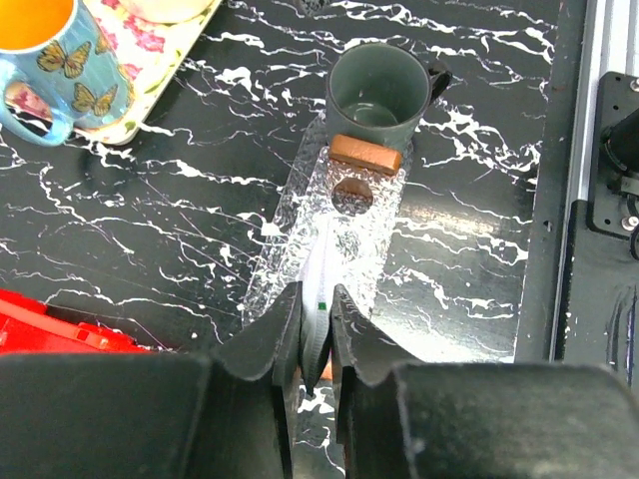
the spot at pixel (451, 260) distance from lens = 38.3 centimetres
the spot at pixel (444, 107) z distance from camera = 43.4 centimetres
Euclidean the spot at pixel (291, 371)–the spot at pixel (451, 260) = 31.5 centimetres
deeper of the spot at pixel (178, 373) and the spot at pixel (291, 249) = the spot at pixel (291, 249)
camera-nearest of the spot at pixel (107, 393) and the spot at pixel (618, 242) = the spot at pixel (107, 393)
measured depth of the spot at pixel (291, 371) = 10.0 centimetres
